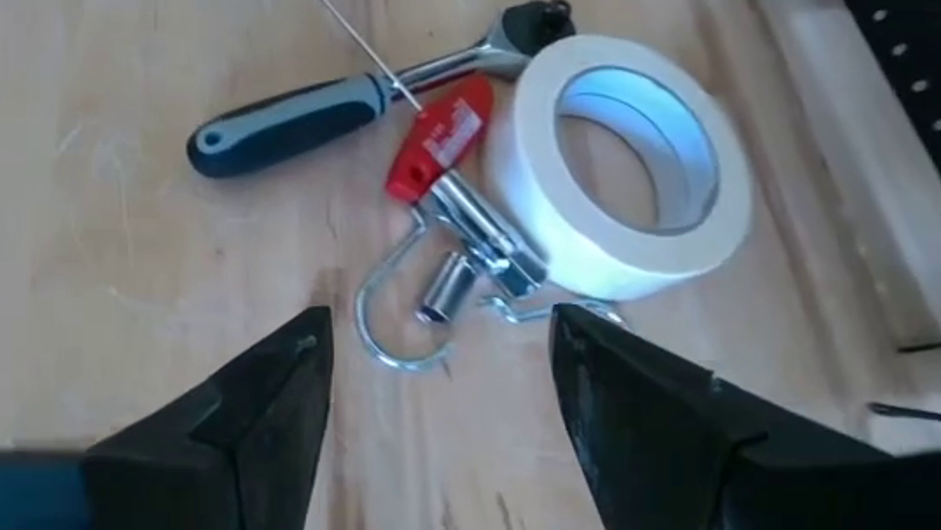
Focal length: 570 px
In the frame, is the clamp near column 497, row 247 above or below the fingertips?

Above.

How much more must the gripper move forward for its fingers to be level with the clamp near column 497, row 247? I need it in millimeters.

About 111 millimeters.

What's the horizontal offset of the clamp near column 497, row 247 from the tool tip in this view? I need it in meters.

0.032 meters to the right.

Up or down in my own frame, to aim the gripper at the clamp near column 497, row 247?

Down.

